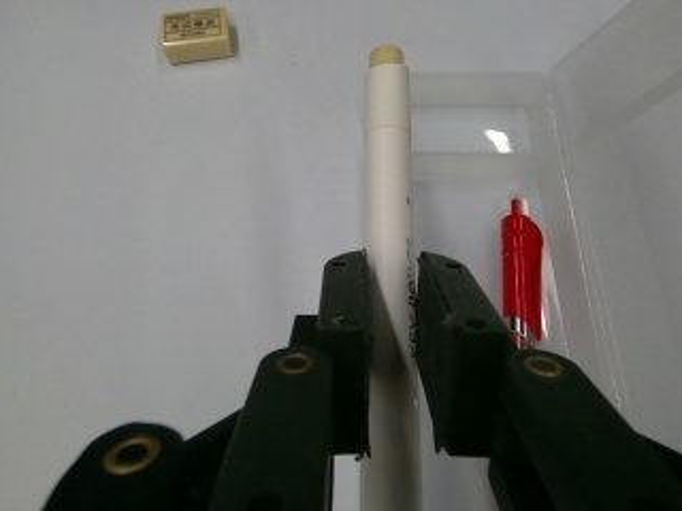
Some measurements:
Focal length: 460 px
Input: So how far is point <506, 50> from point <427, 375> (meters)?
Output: Around 0.208 metres
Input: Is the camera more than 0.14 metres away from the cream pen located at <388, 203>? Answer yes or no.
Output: No
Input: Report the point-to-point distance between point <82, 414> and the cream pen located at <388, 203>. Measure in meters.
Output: Around 0.149 metres
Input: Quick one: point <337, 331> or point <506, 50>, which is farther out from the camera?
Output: Point <506, 50>
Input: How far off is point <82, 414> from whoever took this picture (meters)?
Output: Around 0.172 metres
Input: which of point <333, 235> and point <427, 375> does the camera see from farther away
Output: Point <333, 235>
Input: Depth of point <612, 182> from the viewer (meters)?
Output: Around 0.176 metres
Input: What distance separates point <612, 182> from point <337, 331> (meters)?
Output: Around 0.153 metres
